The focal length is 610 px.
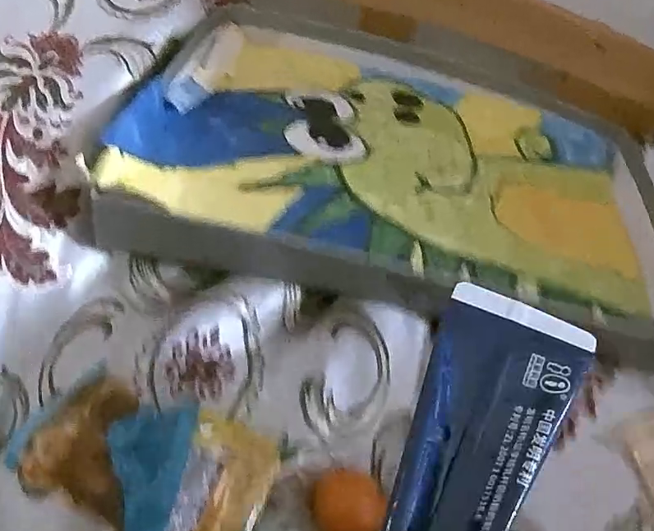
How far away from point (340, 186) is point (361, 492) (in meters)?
0.199

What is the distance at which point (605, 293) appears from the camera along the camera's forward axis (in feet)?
1.206

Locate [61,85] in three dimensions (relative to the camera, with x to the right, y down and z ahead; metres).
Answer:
(-0.163, -0.116, 0.337)

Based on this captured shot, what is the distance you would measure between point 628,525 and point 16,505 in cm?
31.9

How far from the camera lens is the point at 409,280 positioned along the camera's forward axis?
0.994 ft

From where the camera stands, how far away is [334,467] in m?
0.274

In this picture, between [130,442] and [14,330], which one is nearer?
[130,442]

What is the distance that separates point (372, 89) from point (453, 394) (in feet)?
1.301

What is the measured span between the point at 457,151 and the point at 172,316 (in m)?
0.246

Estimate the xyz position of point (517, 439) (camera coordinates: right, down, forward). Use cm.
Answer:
(3.7, 3.4, 11.2)

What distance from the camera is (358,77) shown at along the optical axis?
1.577 feet

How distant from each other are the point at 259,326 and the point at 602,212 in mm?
287

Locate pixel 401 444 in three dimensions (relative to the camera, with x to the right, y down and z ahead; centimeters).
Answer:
(3.6, 8.9, 29.2)

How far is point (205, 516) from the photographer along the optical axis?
9.34 inches

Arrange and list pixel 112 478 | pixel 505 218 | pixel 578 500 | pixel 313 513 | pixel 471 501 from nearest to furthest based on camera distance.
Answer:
pixel 471 501
pixel 112 478
pixel 313 513
pixel 578 500
pixel 505 218

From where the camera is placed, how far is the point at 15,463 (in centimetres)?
24.9

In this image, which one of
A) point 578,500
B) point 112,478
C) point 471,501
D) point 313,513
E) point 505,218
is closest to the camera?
point 471,501

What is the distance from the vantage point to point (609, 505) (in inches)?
11.37

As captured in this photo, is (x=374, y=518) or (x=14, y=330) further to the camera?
(x=14, y=330)

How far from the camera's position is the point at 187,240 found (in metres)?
0.306

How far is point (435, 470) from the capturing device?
11.7 cm

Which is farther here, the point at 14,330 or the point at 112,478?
the point at 14,330

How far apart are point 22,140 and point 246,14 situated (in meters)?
0.228
